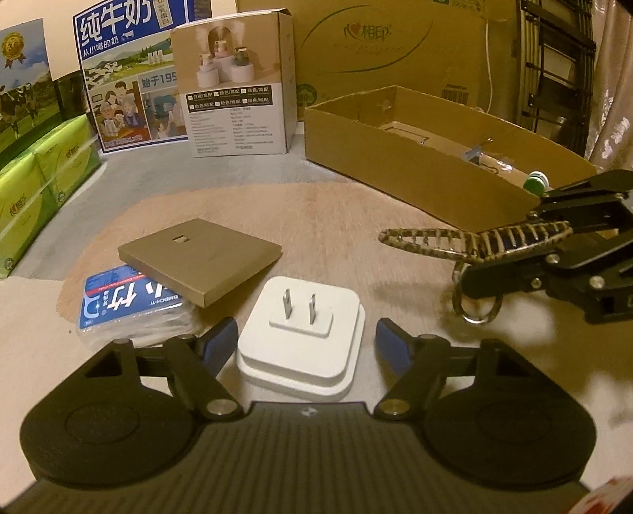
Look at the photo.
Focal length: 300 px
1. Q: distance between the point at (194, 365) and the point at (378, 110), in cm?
I get 42.2 cm.
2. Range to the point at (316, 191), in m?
Maybe 0.287 m.
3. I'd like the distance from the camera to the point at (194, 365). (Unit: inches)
Approximately 3.1 in.
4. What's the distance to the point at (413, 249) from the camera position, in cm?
Depth: 13.9 cm.
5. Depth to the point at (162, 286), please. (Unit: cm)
I'd estimate 16.0 cm.
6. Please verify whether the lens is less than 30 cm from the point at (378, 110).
No.
